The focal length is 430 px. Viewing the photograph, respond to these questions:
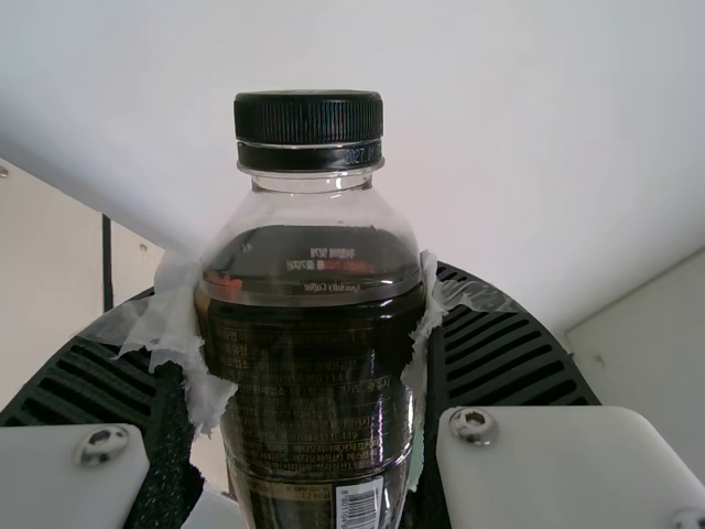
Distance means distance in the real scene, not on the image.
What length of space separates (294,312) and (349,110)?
4.6 centimetres

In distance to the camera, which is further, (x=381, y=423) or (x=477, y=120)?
(x=477, y=120)

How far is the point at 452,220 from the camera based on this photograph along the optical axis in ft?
2.698

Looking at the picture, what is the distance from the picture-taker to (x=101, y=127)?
532 mm

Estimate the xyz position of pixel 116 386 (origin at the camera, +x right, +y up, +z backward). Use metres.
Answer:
(-0.045, -0.024, -0.081)

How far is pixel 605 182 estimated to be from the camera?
81.5 centimetres

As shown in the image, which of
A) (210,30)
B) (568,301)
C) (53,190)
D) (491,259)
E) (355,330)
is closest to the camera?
(355,330)

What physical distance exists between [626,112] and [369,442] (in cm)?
74.5

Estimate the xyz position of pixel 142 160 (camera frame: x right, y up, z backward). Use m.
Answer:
(-0.294, 0.136, -0.599)

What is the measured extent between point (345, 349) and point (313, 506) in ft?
0.145

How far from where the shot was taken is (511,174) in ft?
2.402

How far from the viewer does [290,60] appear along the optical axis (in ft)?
1.592

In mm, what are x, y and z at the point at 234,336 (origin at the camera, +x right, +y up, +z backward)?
(-26, -17, -95)

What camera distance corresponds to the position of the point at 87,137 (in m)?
0.542

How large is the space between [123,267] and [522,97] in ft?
2.040

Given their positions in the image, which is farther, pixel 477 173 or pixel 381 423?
pixel 477 173

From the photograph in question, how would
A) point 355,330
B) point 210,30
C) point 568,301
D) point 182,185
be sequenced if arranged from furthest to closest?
point 568,301
point 182,185
point 210,30
point 355,330

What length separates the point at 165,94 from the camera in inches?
19.78

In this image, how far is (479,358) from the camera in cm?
8.7

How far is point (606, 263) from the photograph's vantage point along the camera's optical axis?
1.147 metres

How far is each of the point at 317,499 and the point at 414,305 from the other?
0.054 m

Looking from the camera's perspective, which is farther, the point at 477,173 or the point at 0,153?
the point at 477,173
